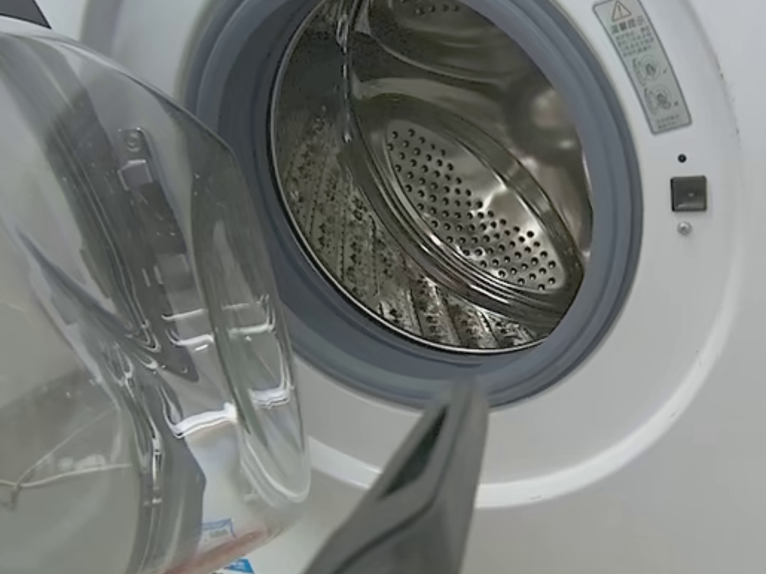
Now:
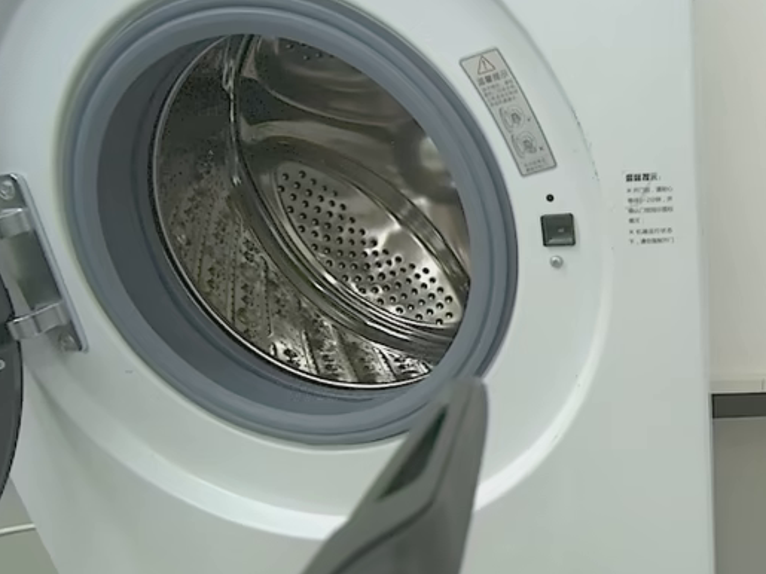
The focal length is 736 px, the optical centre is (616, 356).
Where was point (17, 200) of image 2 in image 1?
[142, 151]
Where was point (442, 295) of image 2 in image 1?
[545, 259]
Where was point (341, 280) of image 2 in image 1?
[446, 241]
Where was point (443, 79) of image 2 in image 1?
[575, 28]
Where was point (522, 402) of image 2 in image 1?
[638, 375]
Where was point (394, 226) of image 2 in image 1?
[500, 187]
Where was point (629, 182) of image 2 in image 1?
out of view
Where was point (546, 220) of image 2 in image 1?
[676, 183]
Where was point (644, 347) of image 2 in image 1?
out of view
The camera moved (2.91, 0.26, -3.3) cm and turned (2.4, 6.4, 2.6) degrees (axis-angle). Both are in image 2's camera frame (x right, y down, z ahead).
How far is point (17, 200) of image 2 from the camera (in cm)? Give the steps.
In image 1: (142, 151)
Lens distortion: too large to triangulate
Estimated depth ≈ 54.0 cm
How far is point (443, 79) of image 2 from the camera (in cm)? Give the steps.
In image 1: (575, 28)
Lens distortion: small
Without the rotation = (575, 28) rotated by (-2.4, -6.4, -2.6) degrees = (479, 64)
Parallax in x = 479 - 443 = 36 px
Pixels from centre = 479 - 616 = -137 px
Depth = (focal length * move right - pixels from centre * move ahead) / parallax = (736 * 2.91 - (-137) * (-3.3)) / 36 = (2141.76 - 452.1) / 36 = 1689.66 / 36 = 46.9 cm
